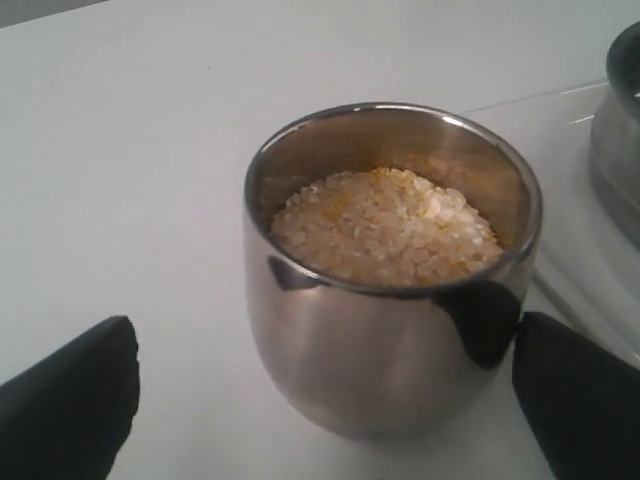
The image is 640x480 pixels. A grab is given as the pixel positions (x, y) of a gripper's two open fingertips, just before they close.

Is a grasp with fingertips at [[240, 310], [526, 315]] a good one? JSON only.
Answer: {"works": true}

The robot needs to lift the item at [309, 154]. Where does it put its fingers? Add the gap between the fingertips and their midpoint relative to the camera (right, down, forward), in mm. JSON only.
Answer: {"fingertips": [[234, 295], [537, 328]], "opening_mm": 90, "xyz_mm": [18, 28, 148]}

